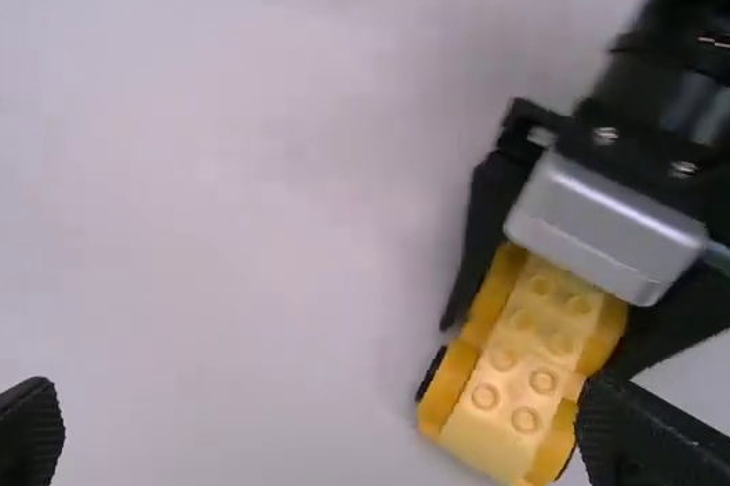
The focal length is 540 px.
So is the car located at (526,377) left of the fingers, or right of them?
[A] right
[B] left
A
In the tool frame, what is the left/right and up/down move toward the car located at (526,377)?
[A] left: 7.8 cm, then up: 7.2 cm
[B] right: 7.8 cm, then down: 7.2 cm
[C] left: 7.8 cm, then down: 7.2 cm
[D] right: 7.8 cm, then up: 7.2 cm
B
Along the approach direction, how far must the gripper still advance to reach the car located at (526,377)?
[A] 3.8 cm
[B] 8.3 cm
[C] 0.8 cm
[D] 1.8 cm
B
